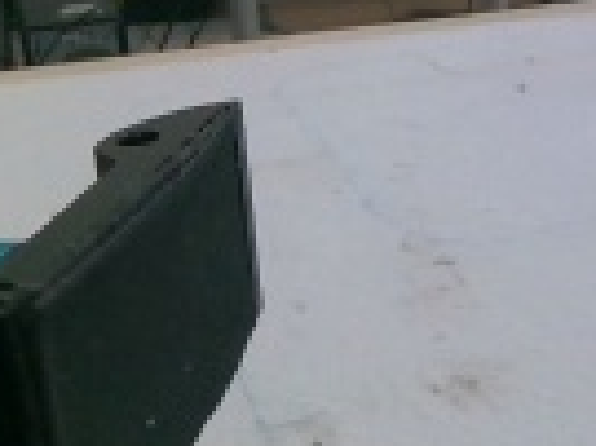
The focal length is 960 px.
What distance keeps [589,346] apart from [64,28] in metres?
1.223

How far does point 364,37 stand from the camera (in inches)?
19.22

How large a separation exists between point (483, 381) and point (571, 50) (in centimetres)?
26.9

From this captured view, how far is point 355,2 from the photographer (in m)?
2.097

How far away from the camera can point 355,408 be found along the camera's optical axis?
0.221 m

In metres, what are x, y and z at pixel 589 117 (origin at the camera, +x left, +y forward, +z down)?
(-0.114, 0.366, -0.041)

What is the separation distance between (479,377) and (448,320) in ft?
0.084

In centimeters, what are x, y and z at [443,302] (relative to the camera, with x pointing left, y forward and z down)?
(-3.8, 25.5, 2.1)

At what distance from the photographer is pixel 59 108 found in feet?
1.362

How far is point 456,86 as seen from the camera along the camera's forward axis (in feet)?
1.356

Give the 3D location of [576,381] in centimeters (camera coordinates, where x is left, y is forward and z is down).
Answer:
(-6.4, 21.9, 3.7)

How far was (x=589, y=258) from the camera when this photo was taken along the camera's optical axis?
0.269m

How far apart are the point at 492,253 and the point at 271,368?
0.250 feet

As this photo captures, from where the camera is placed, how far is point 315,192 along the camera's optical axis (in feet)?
1.063

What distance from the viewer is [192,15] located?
7.797 ft

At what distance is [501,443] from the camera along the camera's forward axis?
20.3 centimetres
